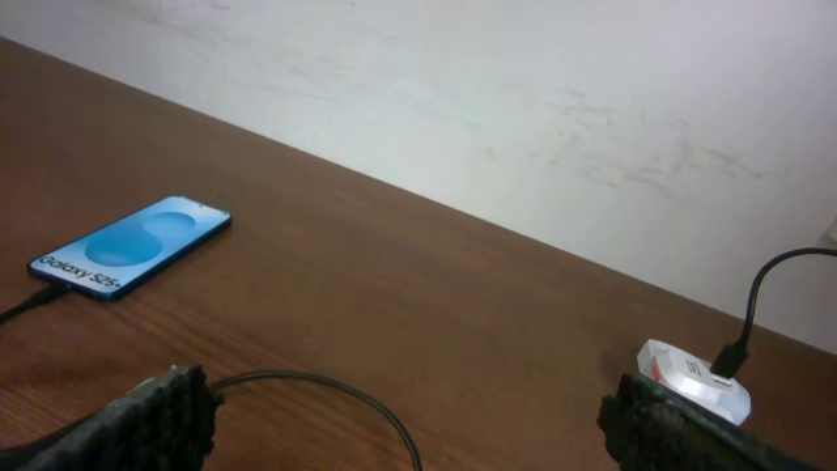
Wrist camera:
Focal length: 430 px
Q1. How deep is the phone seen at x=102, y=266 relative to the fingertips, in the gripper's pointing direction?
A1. 22.1 centimeters from the fingertips.

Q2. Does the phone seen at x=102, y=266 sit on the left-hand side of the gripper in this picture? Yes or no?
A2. Yes.

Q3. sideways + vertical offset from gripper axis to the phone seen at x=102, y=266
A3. It's 25.1 centimeters to the left and 9.2 centimeters down in the gripper's frame.

